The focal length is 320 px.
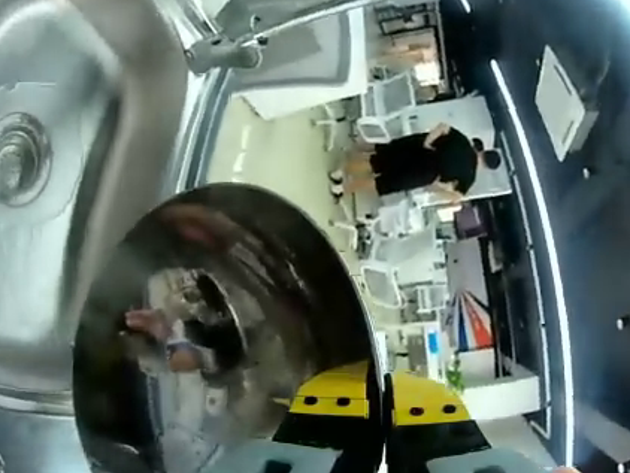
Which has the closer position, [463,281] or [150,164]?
[150,164]

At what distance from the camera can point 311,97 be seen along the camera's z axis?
5.880 feet

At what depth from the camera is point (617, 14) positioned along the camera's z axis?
962 millimetres

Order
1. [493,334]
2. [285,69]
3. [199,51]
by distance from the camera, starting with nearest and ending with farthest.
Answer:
[199,51] → [285,69] → [493,334]

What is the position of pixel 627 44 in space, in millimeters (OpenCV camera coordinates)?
(2014, -1311, 1006)

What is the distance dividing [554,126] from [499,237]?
7.581 feet

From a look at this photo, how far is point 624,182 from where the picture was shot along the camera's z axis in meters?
1.522

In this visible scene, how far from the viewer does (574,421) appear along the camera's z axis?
2434 millimetres

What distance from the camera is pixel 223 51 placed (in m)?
0.314

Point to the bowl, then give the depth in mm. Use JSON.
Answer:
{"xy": [217, 324], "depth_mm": 186}

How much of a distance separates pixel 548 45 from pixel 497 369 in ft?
14.992

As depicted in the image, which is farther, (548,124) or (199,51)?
(548,124)

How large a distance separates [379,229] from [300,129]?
1118 mm

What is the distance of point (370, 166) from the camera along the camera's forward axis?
117.21 inches

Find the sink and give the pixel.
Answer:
(60, 72)

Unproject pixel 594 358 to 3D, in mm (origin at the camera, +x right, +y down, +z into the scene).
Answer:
(2811, 1410, 2161)

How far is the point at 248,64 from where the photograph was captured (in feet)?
1.028

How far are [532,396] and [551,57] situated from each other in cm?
445.6

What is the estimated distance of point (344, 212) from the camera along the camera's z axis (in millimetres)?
3362
